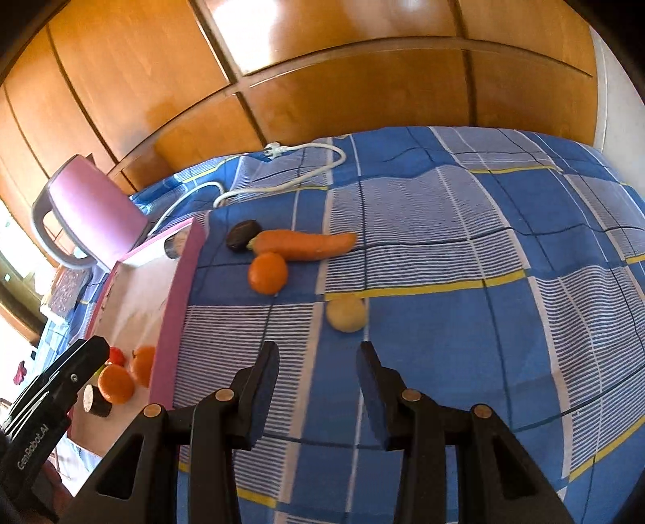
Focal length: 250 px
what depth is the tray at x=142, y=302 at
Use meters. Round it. 0.27 meters
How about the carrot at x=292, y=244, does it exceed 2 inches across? no
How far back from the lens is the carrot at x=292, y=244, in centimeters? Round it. 22 centimeters
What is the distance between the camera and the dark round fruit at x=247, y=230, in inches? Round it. 10 inches
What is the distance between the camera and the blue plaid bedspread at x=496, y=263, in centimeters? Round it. 16 centimeters
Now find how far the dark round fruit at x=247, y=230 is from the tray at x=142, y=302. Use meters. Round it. 0.18 meters
